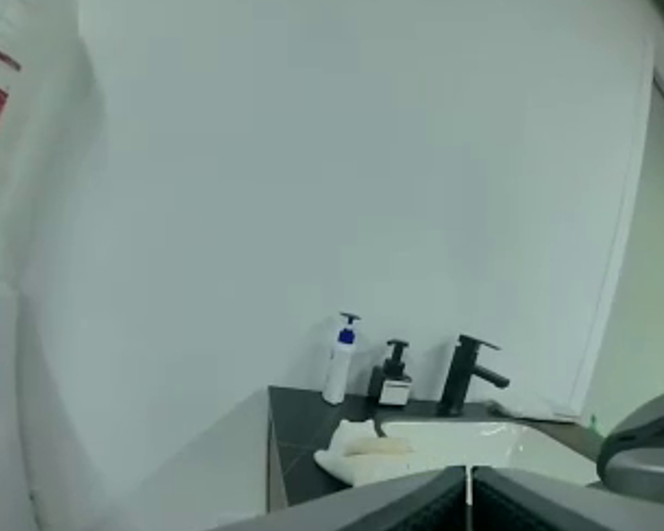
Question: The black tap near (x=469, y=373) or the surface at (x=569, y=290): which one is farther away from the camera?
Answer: surface at (x=569, y=290)

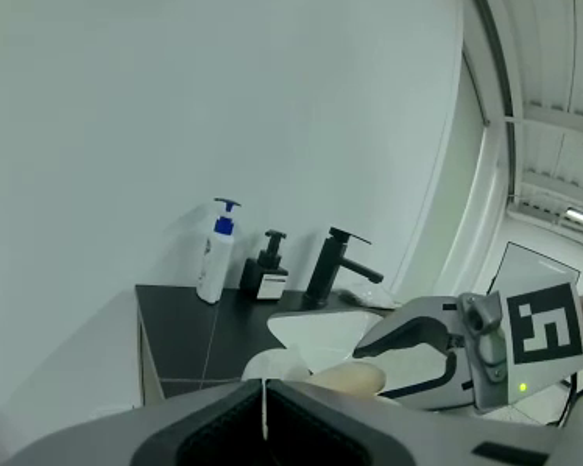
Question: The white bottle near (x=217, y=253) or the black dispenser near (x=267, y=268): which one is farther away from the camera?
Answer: black dispenser

